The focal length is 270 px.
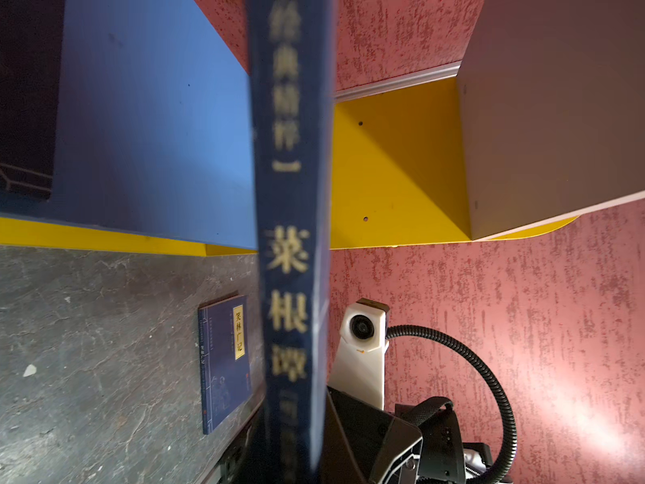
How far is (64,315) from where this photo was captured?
0.771ft

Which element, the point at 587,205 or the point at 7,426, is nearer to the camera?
the point at 587,205

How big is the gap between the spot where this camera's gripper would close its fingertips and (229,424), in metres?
0.500

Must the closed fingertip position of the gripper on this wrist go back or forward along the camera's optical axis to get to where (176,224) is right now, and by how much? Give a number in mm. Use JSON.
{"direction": "forward", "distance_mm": 104}

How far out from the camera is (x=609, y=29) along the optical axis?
0.135 meters

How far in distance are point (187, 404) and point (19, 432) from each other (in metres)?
0.205

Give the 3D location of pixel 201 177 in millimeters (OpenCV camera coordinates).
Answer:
(-108, -54, 232)

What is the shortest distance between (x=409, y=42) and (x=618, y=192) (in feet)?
2.116

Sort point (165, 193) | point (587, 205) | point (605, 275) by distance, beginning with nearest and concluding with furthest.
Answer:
1. point (587, 205)
2. point (165, 193)
3. point (605, 275)

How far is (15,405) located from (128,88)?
0.252 metres

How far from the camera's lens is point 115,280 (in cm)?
28.6

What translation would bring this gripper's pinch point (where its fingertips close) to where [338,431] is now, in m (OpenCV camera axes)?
(0.014, -0.005, -0.022)

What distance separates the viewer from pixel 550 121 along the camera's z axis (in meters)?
0.183

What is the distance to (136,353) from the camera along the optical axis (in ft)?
1.003

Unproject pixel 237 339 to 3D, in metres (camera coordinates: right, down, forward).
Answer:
(-0.165, 0.173, 0.508)

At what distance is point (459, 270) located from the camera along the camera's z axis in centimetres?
76.9

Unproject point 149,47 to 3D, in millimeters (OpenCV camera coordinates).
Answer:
(-122, -128, 179)

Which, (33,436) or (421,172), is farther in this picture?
(421,172)

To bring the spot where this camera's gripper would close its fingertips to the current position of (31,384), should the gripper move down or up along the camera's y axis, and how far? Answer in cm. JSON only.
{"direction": "down", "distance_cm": 6.3}

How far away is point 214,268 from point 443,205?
375 millimetres

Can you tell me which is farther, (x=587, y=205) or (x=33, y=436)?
(x=33, y=436)

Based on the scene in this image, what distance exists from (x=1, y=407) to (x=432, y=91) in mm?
537

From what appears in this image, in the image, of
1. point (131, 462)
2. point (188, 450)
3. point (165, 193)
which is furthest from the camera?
point (188, 450)

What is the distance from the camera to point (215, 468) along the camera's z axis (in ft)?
1.438

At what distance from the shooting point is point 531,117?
0.203 m

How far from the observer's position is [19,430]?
19.9 cm

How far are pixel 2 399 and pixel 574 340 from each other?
1004mm
